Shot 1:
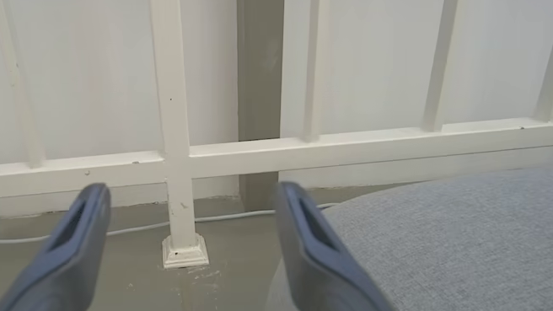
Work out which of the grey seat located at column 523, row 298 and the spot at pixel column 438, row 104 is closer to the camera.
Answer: the grey seat located at column 523, row 298
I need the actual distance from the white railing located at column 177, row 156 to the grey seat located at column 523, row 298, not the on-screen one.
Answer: 44.0 centimeters
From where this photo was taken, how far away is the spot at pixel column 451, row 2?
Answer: 62.5 centimeters
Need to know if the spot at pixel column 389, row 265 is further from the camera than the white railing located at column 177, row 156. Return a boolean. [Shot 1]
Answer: false
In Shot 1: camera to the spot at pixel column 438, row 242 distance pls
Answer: 28.7 centimeters
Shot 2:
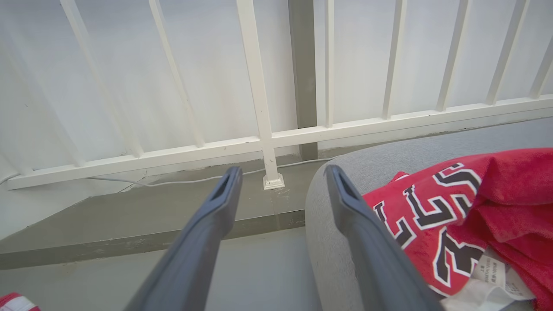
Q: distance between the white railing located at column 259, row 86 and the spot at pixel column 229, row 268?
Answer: 50.7 centimeters
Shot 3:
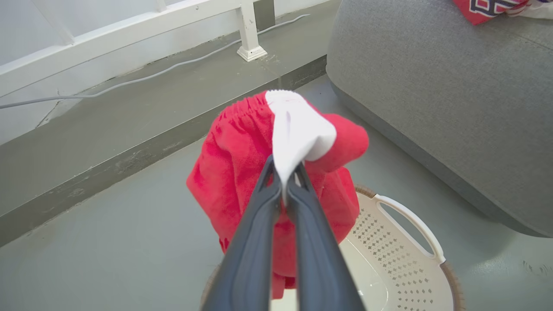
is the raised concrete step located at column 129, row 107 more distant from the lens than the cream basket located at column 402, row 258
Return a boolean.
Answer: true
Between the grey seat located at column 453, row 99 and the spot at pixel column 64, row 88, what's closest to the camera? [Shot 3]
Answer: the grey seat located at column 453, row 99
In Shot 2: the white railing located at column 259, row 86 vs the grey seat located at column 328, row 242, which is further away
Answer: the white railing
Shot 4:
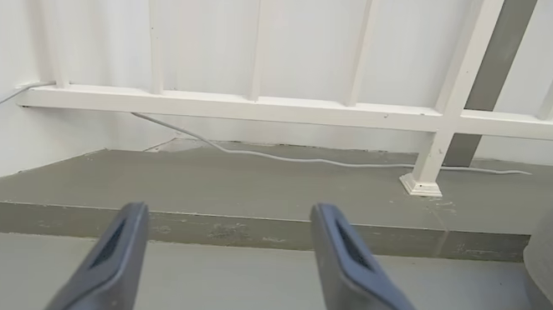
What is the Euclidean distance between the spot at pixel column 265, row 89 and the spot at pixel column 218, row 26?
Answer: 19.5 centimeters
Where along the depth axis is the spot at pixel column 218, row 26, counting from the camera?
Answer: 99.8 centimeters
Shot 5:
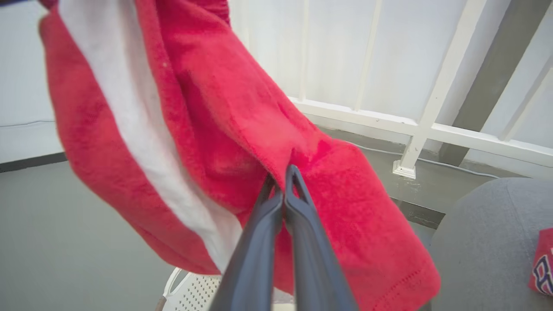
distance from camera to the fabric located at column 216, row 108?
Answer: 9.3 centimeters
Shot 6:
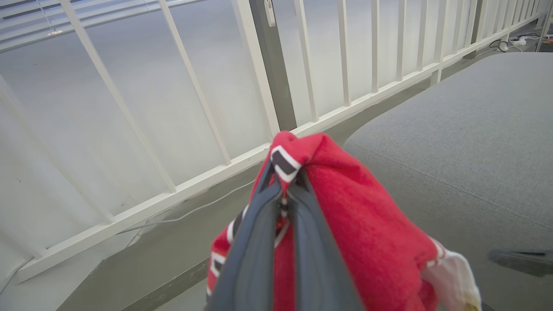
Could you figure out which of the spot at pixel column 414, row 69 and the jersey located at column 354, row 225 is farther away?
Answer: the spot at pixel column 414, row 69
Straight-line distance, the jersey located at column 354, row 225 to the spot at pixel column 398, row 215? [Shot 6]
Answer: 2.0 centimeters
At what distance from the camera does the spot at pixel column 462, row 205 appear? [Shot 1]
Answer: 32.1 centimeters
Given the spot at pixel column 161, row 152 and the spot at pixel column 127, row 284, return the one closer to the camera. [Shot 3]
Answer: the spot at pixel column 127, row 284
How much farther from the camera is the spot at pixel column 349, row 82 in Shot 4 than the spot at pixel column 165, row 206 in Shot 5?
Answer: 73.8 centimeters
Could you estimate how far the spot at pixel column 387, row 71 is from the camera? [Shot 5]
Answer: 80.8 centimeters
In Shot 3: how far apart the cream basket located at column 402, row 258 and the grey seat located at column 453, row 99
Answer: 25.6 centimeters
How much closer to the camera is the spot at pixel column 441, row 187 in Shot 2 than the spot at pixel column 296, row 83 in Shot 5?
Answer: 86.3 centimeters
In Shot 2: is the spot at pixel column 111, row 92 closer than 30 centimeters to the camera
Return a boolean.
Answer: false
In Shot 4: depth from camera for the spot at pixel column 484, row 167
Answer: 112.4 centimeters
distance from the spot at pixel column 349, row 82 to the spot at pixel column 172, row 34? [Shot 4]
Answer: 44.1 centimeters
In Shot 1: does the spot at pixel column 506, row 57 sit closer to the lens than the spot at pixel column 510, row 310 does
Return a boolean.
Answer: false
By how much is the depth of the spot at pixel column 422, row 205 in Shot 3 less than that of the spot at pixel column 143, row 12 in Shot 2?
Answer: 23.5 centimeters
